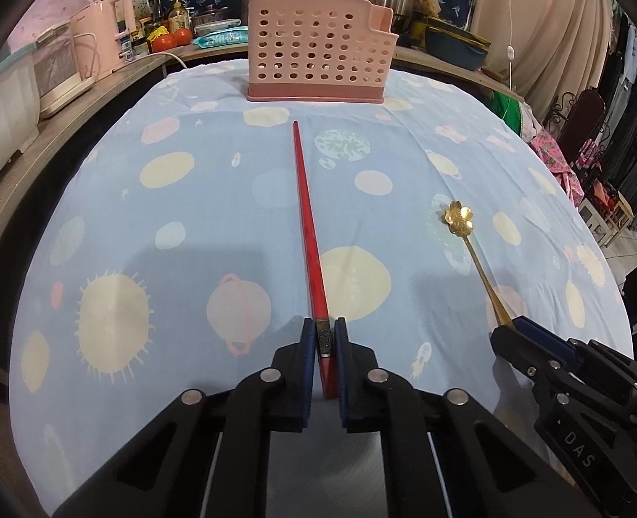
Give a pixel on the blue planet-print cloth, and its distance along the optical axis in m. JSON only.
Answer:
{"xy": [198, 221], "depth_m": 0.157}

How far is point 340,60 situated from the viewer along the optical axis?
9.47 inches

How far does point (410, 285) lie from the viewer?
0.475 feet

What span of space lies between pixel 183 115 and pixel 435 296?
0.32 metres

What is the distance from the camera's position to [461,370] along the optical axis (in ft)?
0.38

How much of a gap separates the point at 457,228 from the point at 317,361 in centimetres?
13.7

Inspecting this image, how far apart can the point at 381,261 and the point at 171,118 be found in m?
0.28

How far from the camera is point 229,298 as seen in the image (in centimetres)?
13.1

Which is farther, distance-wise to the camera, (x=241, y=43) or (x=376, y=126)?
(x=241, y=43)

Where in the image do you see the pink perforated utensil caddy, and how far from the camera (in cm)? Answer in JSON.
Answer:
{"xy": [320, 48], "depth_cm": 22.4}

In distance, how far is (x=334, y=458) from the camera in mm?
91

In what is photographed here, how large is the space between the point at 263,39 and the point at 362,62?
123 millimetres

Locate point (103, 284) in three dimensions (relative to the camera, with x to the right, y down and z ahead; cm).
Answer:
(-13.9, 1.6, 12.4)

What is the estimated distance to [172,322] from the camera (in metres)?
0.12

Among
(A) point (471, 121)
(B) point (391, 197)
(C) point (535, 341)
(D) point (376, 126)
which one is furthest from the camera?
(A) point (471, 121)

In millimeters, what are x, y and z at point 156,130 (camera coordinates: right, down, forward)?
(-183, -144, 222)

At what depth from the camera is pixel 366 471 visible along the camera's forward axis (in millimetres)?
88

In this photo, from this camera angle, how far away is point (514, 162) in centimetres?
25.5

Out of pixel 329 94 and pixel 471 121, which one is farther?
pixel 471 121
